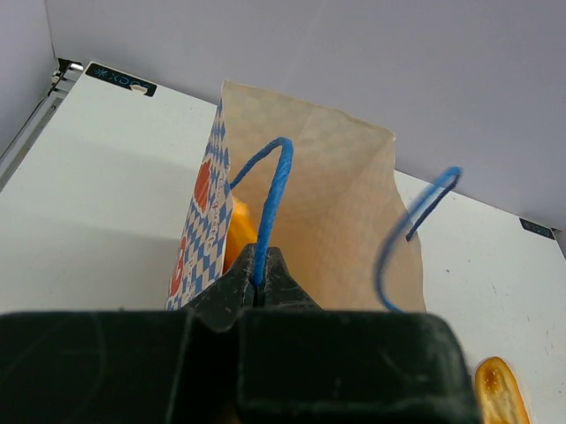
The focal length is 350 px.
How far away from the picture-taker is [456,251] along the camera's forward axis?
0.69 meters

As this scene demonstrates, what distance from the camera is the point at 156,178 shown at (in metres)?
0.52

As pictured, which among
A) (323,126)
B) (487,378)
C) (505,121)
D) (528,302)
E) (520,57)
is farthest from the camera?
(528,302)

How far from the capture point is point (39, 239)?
1.361ft

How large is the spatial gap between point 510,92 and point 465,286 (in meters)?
0.35

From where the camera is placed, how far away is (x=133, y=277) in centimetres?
43.1

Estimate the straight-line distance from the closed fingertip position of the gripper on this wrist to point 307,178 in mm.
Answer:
212

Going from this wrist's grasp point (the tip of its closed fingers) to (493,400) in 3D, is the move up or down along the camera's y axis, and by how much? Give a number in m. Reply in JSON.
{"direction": "down", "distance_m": 0.237}

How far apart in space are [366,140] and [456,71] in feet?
1.24

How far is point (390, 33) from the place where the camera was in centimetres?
52.4

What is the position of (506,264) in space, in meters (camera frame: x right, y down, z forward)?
(0.485, 0.104, 0.726)

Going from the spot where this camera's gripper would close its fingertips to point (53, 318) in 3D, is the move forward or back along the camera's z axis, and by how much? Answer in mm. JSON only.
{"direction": "back", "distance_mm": 114}

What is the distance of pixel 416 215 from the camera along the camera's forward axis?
68.1 cm

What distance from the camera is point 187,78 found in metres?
0.61

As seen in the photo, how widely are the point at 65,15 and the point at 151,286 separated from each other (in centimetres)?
44.3

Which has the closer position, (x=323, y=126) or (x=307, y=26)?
(x=323, y=126)

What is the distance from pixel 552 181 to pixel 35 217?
3.145 feet

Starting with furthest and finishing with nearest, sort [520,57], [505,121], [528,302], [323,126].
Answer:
[528,302]
[505,121]
[520,57]
[323,126]

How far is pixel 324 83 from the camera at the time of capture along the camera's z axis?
606 mm

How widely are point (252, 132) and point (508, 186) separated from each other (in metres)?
0.72

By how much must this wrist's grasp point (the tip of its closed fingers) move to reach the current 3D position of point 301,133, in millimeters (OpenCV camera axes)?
(27, -90, 161)

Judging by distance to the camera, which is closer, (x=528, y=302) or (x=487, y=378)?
(x=487, y=378)

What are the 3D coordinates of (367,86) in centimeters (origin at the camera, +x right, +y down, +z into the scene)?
(15.8, -22.5, 60.1)

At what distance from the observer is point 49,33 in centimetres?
54.5

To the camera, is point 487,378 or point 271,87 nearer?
point 487,378

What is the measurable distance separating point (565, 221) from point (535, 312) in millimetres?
322

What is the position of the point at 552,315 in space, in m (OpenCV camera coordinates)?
(0.556, 0.203, 0.693)
